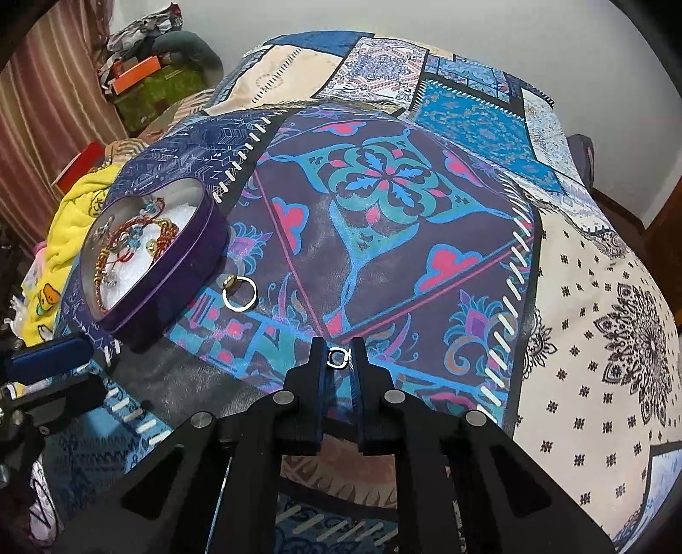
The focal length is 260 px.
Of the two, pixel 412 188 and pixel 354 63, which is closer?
pixel 412 188

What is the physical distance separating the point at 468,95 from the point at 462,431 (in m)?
0.550

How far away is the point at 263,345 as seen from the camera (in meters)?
0.122

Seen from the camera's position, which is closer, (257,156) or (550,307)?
(550,307)

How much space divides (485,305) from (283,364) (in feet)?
0.351

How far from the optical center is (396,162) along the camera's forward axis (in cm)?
15.5

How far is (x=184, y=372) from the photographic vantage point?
0.112m

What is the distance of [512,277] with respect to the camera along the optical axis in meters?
0.123

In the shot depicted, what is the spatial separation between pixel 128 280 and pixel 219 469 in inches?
4.26

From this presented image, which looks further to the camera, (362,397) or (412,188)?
(412,188)

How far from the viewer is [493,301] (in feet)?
0.399

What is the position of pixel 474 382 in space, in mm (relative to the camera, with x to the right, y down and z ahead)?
(72, 51, 112)

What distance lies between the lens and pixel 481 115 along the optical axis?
346 millimetres

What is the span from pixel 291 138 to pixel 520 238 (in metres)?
0.168

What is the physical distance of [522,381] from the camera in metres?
0.106

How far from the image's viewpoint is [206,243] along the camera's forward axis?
0.126m

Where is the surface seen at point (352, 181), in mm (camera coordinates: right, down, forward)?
(11, -58, 145)

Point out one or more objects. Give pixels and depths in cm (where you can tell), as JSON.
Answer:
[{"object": "heart-shaped tin", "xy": [161, 272], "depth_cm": 10.5}, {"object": "bed quilt", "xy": [426, 238], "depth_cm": 13.0}, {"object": "small silver ring", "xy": [339, 357]}]
